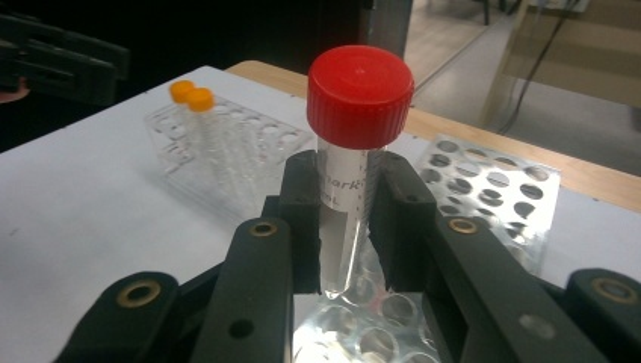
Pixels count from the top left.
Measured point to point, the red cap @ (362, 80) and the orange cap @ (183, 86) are 24.7 centimeters apart.
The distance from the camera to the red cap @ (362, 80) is 6.3 centimeters.
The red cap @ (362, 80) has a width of 2.0 centimeters.
